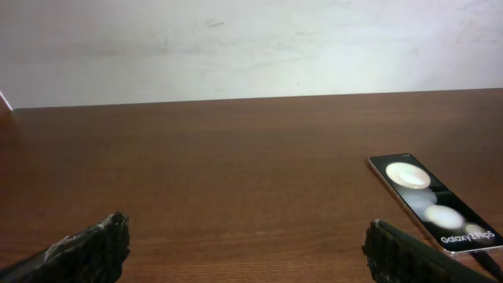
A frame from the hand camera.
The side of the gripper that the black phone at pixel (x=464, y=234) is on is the right.
